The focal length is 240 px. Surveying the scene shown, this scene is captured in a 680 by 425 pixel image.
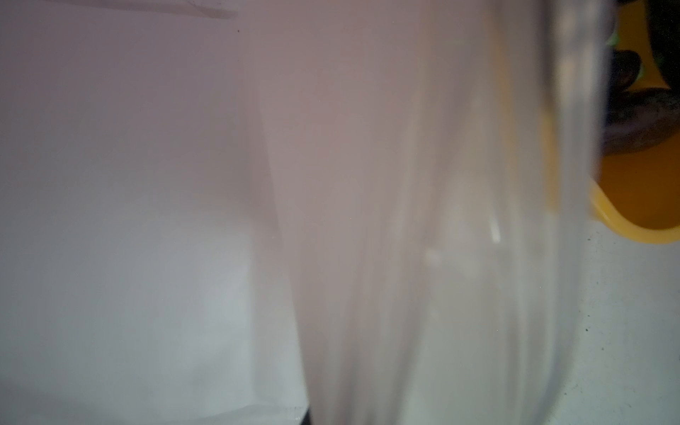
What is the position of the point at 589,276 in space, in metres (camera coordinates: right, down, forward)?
(0.223, 0.057, 0.213)

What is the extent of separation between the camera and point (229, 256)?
0.165 m

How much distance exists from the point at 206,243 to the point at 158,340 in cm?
7.1

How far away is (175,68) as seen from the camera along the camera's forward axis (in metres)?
0.157

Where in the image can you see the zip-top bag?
[368,220]

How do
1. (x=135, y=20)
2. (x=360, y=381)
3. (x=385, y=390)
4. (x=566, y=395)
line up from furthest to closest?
(x=566, y=395) > (x=385, y=390) > (x=135, y=20) > (x=360, y=381)

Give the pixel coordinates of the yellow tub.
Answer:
[633, 231]

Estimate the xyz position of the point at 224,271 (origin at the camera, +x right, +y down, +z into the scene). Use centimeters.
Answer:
(-8.1, 4.1, 16.6)

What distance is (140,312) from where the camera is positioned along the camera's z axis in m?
0.162

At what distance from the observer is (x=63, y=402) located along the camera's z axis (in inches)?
6.20

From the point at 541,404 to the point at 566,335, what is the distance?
0.213 feet

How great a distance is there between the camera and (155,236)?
161 mm

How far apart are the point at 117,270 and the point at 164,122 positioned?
99mm

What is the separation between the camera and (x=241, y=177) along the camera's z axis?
0.163 m

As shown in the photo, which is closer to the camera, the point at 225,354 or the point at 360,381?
the point at 360,381

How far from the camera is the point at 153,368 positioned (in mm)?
164

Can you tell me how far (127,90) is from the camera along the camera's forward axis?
0.154m

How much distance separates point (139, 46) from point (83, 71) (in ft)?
0.121
